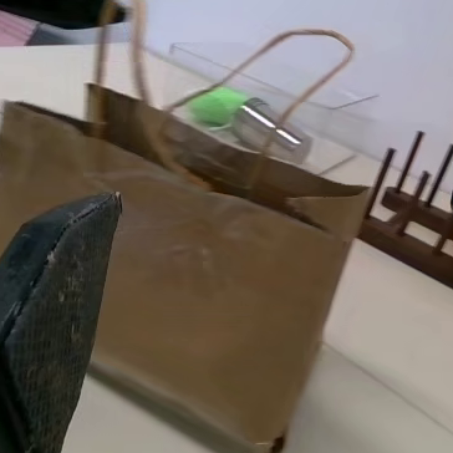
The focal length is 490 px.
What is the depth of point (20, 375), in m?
0.06
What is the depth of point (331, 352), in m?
0.34
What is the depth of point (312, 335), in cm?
21.8
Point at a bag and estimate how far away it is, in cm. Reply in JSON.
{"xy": [233, 243], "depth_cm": 22.1}
